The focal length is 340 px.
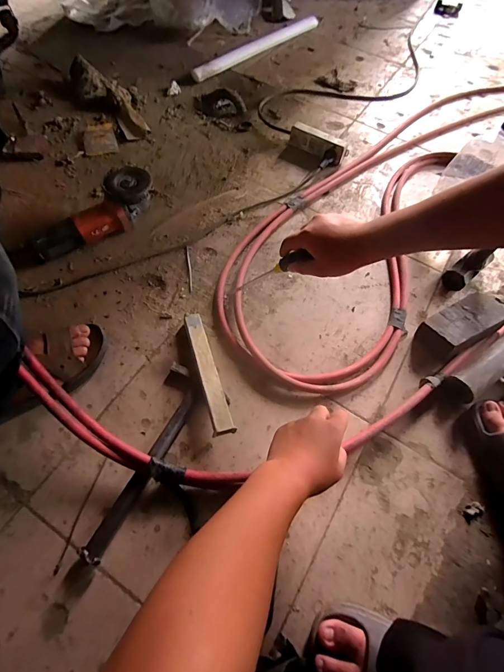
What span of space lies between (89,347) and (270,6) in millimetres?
1495

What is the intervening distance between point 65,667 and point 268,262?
693 mm

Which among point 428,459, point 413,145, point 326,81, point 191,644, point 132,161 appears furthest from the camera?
point 326,81

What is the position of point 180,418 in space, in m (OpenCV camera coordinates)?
(-0.116, 0.133, 0.545)

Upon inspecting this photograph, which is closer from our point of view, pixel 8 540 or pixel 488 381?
pixel 8 540

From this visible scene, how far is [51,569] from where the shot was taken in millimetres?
459

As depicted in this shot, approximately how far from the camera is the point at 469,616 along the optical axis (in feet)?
1.538

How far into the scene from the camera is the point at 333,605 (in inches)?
17.53

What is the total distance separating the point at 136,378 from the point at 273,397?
244mm

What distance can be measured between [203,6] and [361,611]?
1.601m

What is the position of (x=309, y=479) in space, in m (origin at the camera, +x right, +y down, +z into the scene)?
(0.061, 0.153, 0.359)

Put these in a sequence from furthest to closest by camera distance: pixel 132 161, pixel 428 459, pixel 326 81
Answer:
1. pixel 326 81
2. pixel 132 161
3. pixel 428 459

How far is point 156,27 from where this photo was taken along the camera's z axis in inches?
45.99

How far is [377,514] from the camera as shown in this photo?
20.48 inches

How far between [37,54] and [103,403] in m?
1.160

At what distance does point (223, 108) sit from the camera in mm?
1004

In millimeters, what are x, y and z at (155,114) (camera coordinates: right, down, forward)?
(-268, -612, 930)

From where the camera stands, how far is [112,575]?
0.460 meters

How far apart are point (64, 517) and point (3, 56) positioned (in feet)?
4.421

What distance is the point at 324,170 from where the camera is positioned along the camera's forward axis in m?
0.850

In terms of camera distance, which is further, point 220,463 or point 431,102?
point 431,102

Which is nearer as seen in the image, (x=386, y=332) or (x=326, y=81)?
(x=386, y=332)

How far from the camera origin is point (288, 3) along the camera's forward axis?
4.125ft
